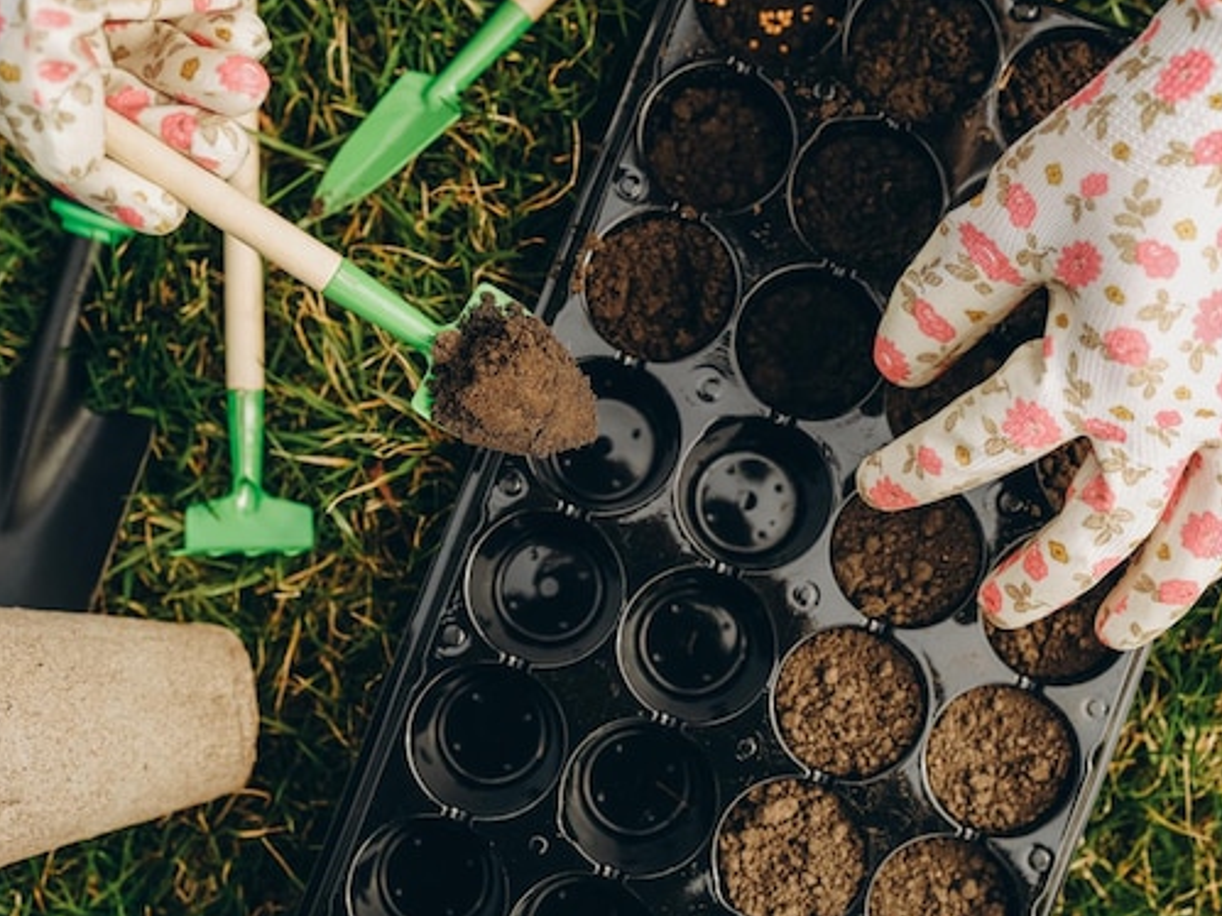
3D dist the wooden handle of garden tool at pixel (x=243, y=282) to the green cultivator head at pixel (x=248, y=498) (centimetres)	7
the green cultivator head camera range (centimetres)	79
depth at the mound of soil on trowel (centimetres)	70
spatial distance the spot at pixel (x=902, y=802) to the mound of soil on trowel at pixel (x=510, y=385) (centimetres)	18
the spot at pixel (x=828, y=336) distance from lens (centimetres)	76
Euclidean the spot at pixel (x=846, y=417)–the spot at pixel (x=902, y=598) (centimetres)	6
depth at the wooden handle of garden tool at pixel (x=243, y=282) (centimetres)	77
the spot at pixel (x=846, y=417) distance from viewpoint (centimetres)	75
